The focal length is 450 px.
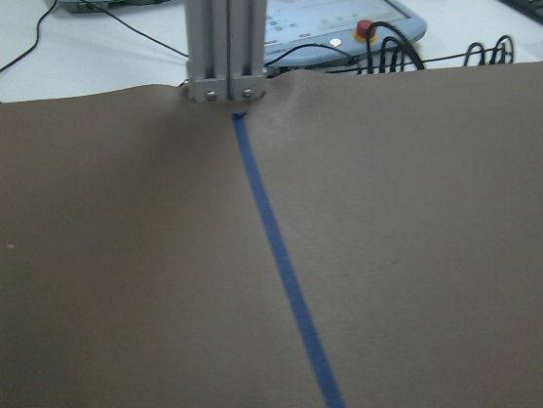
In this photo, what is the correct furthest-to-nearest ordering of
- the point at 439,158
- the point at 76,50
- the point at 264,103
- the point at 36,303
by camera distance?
1. the point at 76,50
2. the point at 264,103
3. the point at 439,158
4. the point at 36,303

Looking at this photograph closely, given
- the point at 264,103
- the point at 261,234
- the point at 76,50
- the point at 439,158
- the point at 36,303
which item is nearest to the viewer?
the point at 36,303

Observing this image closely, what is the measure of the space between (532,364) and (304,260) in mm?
145

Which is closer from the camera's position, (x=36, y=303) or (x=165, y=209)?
(x=36, y=303)

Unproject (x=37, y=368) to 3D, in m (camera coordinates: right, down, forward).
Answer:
(-0.124, 0.087, 0.238)

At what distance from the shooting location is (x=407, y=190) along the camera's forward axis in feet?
1.137

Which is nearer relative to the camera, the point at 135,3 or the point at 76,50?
the point at 76,50

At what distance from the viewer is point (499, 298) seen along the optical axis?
0.952 ft

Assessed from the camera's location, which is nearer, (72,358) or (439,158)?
(72,358)

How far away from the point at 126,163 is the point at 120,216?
5.1 cm

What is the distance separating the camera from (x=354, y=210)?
32.9cm

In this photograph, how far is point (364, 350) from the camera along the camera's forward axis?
25.9 cm

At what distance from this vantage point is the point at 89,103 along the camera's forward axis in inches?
15.10

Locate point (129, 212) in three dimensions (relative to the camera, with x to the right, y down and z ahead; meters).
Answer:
(-0.098, 0.006, 0.311)

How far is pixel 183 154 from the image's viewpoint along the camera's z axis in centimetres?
35.2

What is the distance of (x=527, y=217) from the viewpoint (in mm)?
338

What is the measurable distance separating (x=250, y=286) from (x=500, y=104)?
310 mm

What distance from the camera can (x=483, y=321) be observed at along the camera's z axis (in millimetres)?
278

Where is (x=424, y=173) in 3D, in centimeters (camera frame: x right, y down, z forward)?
(12.1, -2.4, 36.1)

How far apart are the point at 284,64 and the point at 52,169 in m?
0.345

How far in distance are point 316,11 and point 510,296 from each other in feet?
1.715

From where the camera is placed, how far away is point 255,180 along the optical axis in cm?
34.1

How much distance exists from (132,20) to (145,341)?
56.4 cm
